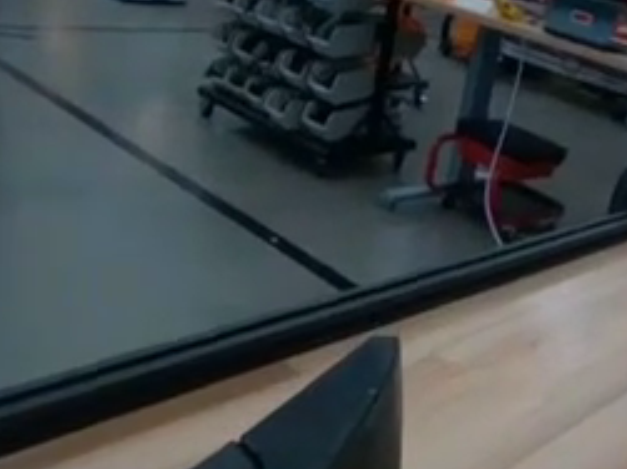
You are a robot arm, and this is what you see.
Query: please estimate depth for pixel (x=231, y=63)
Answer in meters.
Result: Roughly 3.71 meters from the viewpoint.
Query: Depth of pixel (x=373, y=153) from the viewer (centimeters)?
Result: About 349 centimeters from the camera.
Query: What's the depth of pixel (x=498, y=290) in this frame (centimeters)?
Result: Depth: 56 centimeters.
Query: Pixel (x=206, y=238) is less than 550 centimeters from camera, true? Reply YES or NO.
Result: YES
